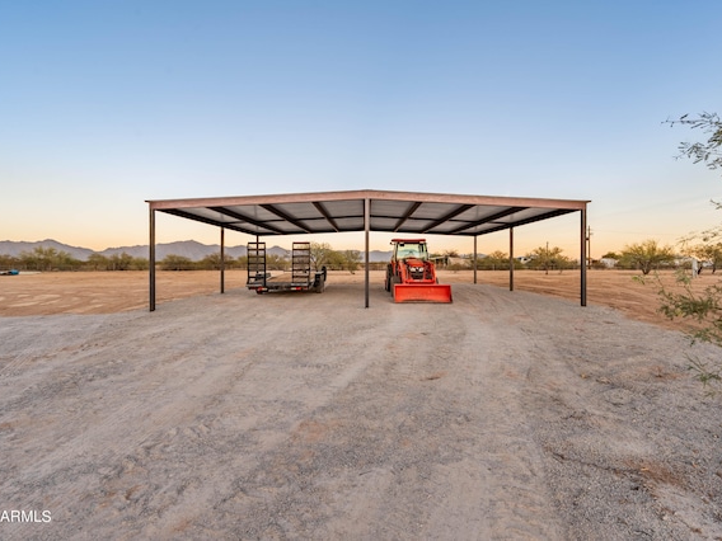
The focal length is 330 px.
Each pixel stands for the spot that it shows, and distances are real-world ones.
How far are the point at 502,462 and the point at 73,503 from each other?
3.12 metres

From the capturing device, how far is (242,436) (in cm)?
311

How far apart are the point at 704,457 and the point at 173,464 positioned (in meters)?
4.36

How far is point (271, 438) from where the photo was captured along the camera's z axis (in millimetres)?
3058

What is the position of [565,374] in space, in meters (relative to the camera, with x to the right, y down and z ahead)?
(2.98, 1.51, 4.68)

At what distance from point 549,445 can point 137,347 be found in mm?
6758

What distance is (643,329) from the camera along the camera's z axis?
7.29 metres

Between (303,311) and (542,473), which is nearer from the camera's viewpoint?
(542,473)

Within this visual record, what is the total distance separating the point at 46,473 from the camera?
2.60 metres

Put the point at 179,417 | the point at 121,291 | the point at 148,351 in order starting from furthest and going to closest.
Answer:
the point at 121,291, the point at 148,351, the point at 179,417

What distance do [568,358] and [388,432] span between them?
12.8 ft

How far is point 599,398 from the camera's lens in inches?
151

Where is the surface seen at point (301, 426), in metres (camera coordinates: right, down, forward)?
(-0.59, 1.57, 3.29)

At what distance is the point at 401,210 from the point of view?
13.4 meters

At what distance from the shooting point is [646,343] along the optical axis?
6.12 meters

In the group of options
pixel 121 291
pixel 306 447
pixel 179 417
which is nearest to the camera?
pixel 306 447

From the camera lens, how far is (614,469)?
8.16ft

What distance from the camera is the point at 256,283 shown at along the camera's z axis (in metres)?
13.0

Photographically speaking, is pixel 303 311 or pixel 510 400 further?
pixel 303 311

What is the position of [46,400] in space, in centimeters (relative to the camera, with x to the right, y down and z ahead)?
(-378, 157, 399)

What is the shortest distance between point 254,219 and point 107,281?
1590 cm

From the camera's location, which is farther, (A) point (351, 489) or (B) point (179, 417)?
(B) point (179, 417)

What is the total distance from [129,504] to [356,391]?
244 centimetres
